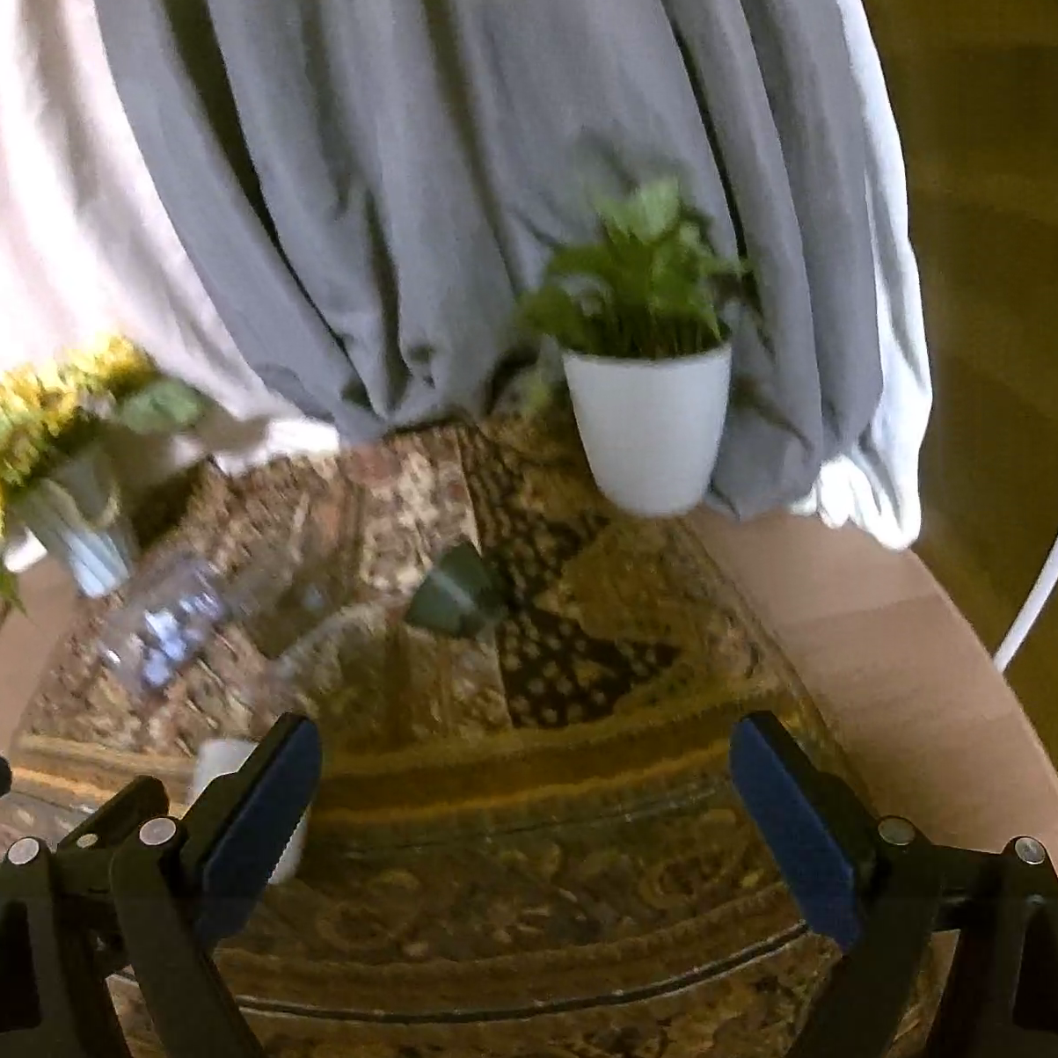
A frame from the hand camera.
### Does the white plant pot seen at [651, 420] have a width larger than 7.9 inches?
no

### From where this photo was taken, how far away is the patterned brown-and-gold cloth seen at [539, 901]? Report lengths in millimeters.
Its depth is about 234 millimeters.

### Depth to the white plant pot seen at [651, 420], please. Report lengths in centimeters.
Roughly 39.5 centimeters.

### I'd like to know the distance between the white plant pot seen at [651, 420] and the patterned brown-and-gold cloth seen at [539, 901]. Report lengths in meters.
About 0.333 meters apart.

